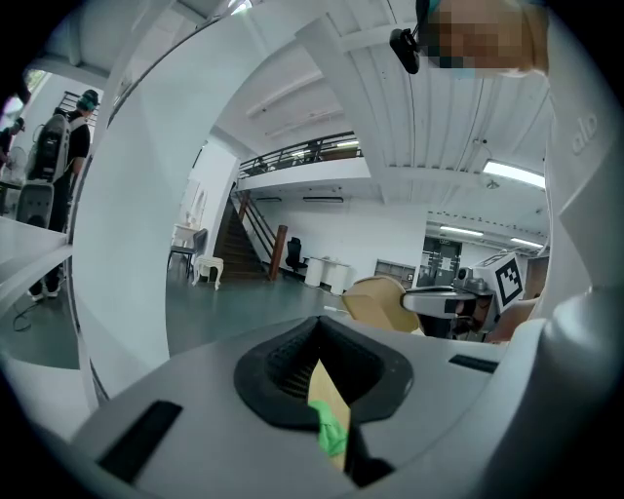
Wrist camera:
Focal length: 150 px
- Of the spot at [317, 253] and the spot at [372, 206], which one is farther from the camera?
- the spot at [317, 253]
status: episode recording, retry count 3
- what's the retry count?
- The retry count is 3.
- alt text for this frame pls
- Fisheye wrist-camera view of a large white-walled workspace
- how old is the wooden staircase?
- I can't tell the staircase's age from a photo.
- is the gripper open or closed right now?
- I can't tell for sure, since the jaws aren't clearly visible in this view.
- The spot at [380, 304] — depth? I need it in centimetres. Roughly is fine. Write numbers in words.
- twenty-one centimetres
